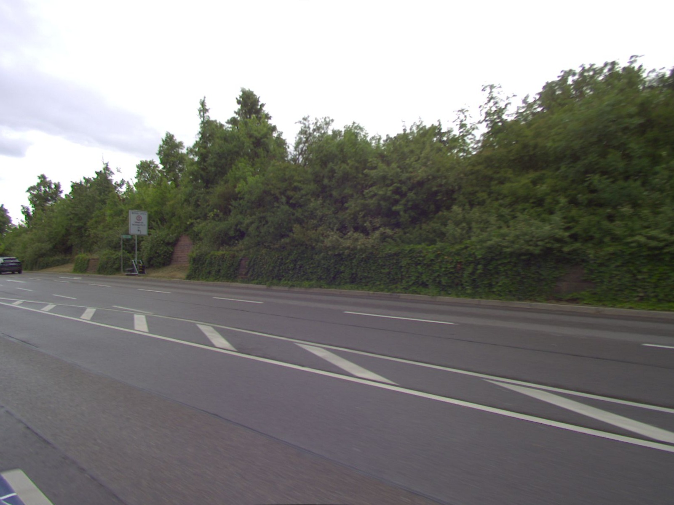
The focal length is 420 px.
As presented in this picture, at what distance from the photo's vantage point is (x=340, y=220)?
57.3ft

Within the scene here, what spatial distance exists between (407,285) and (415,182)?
3508mm

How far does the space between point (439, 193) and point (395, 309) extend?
5.47 m

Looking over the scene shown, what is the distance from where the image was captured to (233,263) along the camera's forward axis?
20.4 metres

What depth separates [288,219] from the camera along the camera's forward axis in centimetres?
1927

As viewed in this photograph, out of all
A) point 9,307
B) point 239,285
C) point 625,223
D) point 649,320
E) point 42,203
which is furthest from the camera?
point 42,203

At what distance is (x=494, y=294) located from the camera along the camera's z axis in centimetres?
1197

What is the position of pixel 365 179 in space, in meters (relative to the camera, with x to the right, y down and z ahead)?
(1.17, -2.95, 17.63)

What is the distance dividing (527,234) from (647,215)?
2.57 m

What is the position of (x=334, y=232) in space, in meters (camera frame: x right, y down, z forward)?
(-0.11, -0.73, 16.36)

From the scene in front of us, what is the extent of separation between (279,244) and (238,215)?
4555 millimetres

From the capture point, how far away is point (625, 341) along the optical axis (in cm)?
704

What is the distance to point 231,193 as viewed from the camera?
75.3ft

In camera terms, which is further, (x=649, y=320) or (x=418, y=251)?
(x=418, y=251)

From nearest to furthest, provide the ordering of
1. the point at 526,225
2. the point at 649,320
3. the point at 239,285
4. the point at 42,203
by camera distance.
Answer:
1. the point at 649,320
2. the point at 526,225
3. the point at 239,285
4. the point at 42,203

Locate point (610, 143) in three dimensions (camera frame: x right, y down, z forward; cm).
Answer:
(701, -274, 1138)

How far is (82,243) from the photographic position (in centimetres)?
3991

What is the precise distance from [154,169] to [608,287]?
67.0m

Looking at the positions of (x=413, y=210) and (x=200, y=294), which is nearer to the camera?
(x=413, y=210)

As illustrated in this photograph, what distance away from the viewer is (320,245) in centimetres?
1662

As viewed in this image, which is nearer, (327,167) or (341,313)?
(341,313)

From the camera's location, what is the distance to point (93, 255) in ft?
115

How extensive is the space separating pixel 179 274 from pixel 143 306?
1286cm
